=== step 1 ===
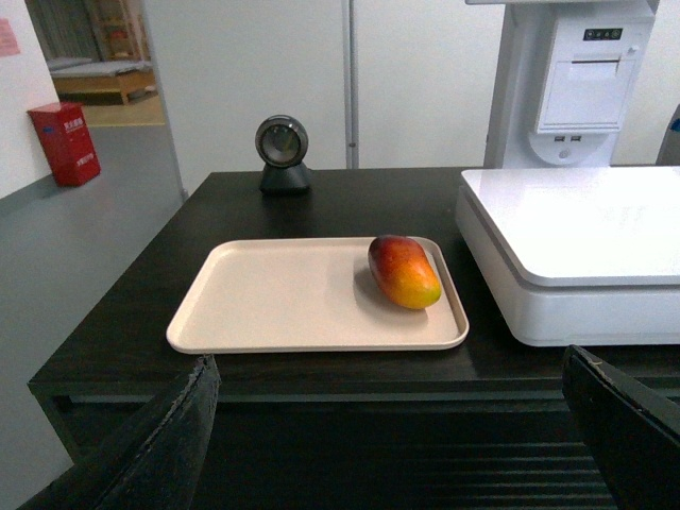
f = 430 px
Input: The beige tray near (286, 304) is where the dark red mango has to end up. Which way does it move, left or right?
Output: left
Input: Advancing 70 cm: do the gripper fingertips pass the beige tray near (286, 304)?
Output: yes
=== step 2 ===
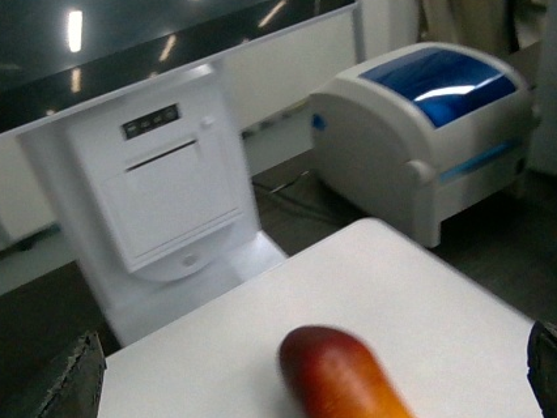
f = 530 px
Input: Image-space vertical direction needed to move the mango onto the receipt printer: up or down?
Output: up
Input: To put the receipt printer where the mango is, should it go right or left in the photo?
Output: right
